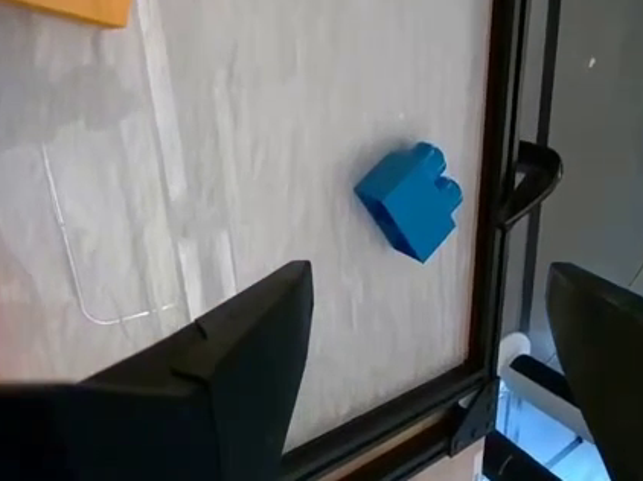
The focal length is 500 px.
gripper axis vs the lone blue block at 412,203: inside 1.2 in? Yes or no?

no

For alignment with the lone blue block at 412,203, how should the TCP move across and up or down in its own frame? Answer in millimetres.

7 mm right, then 57 mm down

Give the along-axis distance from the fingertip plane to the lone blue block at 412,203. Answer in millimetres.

around 204 mm

